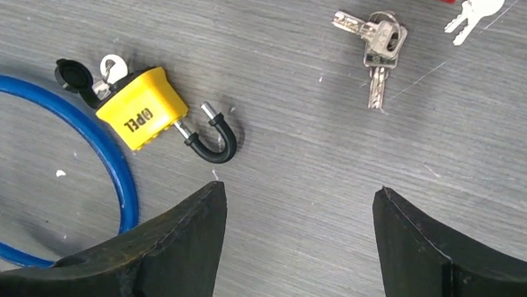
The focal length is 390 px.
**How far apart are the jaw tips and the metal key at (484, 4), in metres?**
0.14 metres

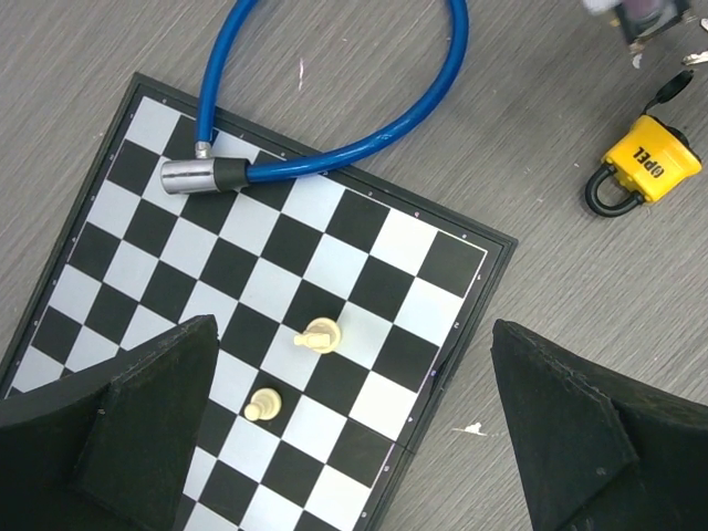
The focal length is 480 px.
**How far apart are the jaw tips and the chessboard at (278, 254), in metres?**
0.20 metres

